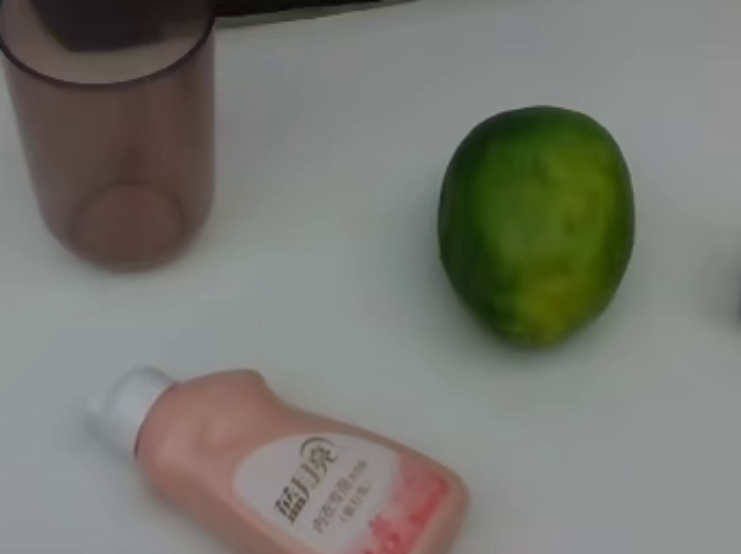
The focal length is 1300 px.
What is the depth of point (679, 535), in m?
0.405
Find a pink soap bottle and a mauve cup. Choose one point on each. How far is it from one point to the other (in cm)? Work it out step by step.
Pink soap bottle: at (344, 514), depth ≈ 37.3 cm
Mauve cup: at (106, 24), depth ≈ 43.4 cm
Gap in the image plane ≈ 17.0 cm
Depth gap = 43.4 - 37.3 = 6.1 cm
Straight-line distance = √(gap in the image plane² + depth gap²) = √(17.0² + 6.1²) = 18.1 cm
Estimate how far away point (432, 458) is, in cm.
42.1
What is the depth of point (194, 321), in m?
0.455
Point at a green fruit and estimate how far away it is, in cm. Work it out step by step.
Position in the image: (535, 198)
Edges: (535, 108), (535, 346)
Apparent span = 346 - 108 = 238 px
Physical span ≈ 8.0 cm
Depth = focal length × physical span / apparent span = 1300 × 8.0 / 238 = 43.7 cm
